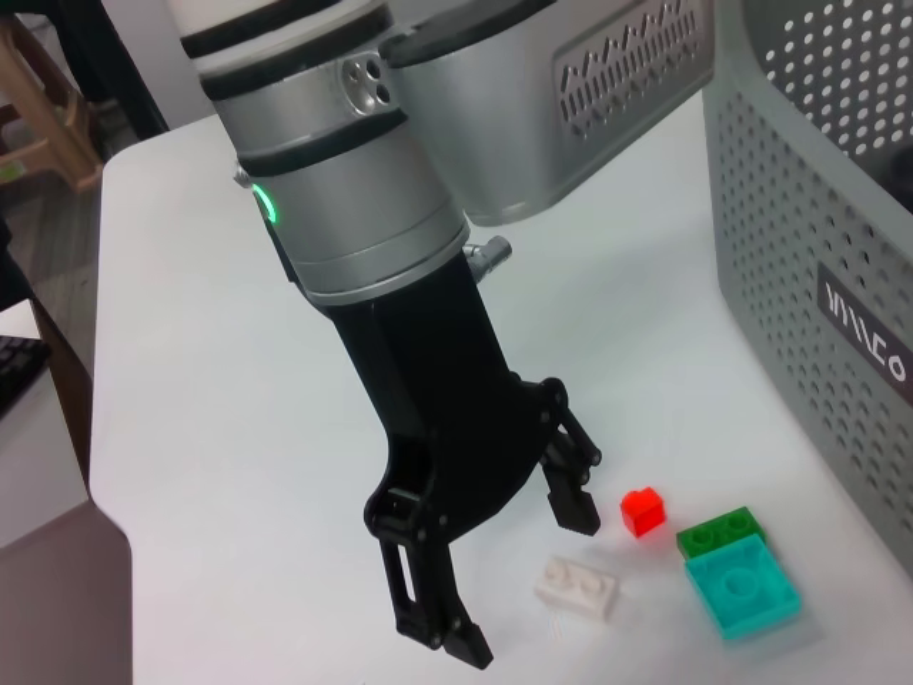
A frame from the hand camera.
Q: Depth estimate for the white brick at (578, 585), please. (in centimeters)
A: I'd estimate 36.2 centimeters.
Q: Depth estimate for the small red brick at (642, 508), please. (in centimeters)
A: I'd estimate 36.4 centimeters.
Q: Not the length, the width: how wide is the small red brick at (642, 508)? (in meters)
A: Just about 0.018 meters.
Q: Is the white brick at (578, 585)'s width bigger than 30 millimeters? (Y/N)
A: N
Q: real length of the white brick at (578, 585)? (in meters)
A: Best guess, 0.033 meters.
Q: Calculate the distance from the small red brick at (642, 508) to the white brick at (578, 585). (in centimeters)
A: Somewhere around 4.2 centimeters.
